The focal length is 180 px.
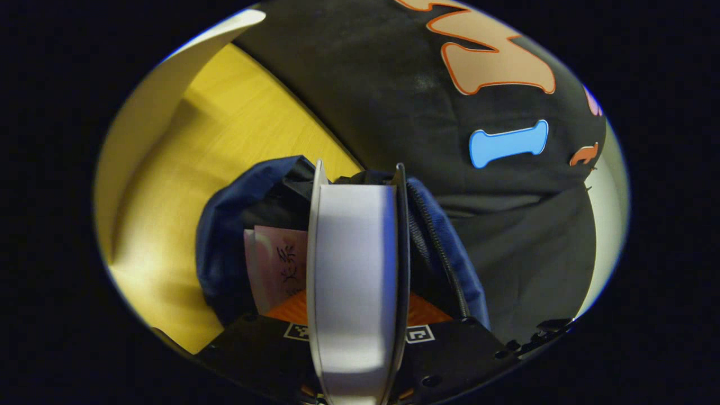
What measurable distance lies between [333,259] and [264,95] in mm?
390

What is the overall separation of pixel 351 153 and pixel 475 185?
0.45 m

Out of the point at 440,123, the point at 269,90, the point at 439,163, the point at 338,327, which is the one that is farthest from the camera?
the point at 439,163

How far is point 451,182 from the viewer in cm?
55.9

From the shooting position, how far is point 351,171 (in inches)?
20.97

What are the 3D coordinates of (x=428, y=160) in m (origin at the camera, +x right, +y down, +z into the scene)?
(0.198, -0.154, 0.482)

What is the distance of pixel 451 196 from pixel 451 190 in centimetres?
3.9

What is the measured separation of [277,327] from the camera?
64 mm

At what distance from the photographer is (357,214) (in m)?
0.09

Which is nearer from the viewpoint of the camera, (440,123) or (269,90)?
(269,90)

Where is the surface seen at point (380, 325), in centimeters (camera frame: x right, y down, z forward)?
(1.0, 6.7, 7.1)

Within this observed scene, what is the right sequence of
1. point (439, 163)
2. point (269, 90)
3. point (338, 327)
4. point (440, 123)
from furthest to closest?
point (439, 163), point (440, 123), point (269, 90), point (338, 327)

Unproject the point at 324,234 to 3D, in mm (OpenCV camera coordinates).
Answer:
(-18, 15, 86)

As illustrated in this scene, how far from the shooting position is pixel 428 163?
0.49 metres

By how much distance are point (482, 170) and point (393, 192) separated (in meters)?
0.54

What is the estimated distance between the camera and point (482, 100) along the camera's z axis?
252 mm

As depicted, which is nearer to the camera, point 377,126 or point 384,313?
point 384,313

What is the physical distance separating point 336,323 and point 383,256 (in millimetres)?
46

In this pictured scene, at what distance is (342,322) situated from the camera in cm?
7.2

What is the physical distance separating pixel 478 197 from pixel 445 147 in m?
0.32

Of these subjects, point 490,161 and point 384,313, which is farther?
point 490,161

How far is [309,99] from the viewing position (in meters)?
0.35

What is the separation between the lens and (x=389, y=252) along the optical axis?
84 millimetres
